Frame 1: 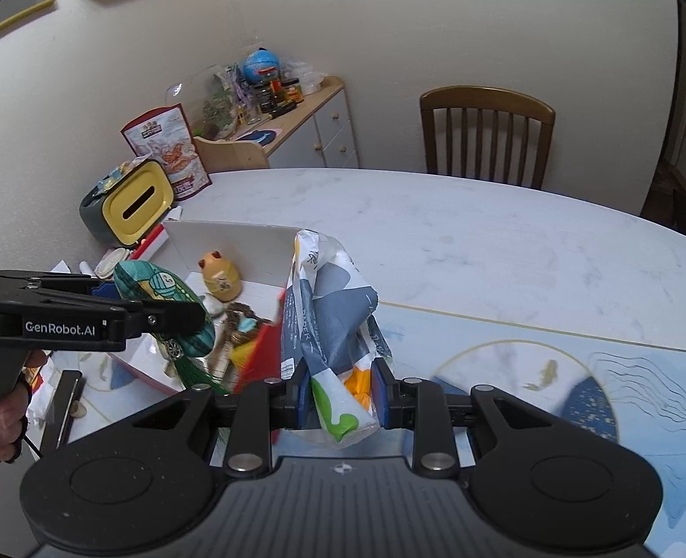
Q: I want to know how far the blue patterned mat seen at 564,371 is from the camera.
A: 290 millimetres
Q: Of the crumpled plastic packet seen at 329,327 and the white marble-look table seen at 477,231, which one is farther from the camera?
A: the white marble-look table
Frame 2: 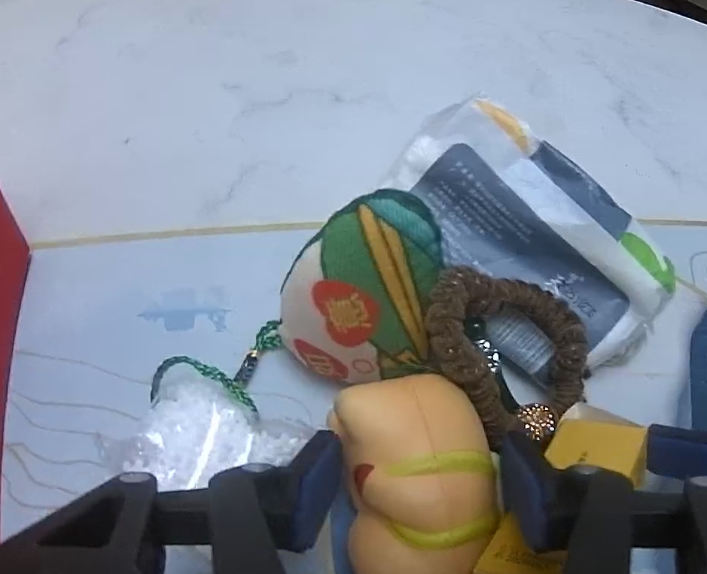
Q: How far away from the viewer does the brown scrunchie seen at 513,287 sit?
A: 183 millimetres
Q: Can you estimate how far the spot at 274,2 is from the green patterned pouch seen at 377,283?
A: 276 millimetres
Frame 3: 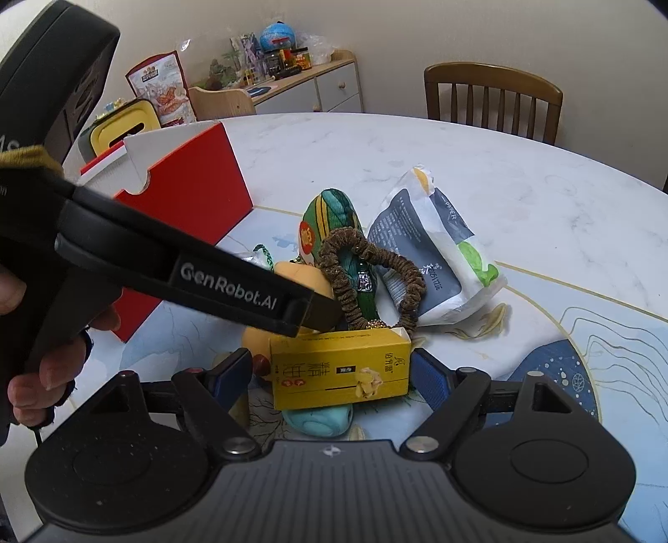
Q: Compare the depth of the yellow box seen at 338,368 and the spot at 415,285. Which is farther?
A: the spot at 415,285
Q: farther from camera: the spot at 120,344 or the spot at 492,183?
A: the spot at 492,183
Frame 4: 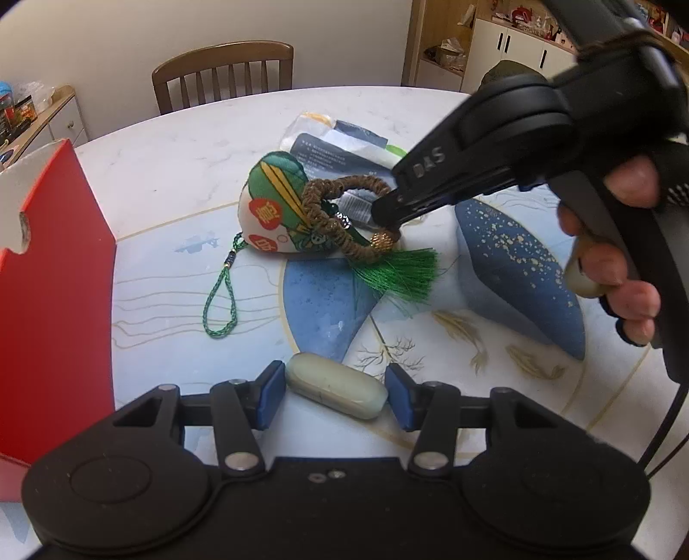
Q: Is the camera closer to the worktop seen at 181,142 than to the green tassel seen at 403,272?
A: no
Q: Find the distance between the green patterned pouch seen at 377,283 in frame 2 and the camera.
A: 158 millimetres
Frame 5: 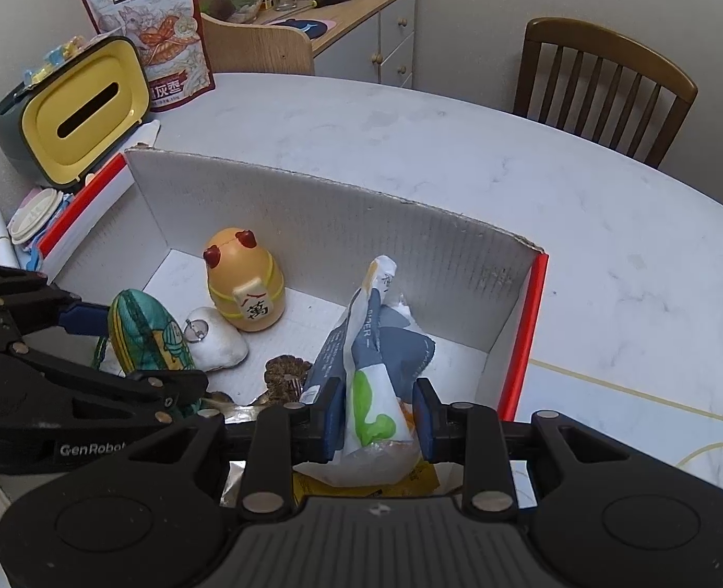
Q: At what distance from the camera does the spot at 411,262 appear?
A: 206 millimetres
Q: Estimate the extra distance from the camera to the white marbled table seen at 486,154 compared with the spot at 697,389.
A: 146 millimetres
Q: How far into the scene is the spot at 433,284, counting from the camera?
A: 212 millimetres
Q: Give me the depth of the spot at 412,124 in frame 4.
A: 387 millimetres
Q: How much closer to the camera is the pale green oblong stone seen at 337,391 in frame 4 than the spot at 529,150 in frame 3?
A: 193 millimetres
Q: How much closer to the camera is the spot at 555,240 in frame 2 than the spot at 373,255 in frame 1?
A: 270 millimetres
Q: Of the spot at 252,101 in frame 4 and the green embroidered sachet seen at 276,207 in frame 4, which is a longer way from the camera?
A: the spot at 252,101 in frame 4
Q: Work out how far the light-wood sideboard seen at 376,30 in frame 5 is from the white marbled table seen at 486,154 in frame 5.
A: 482 millimetres
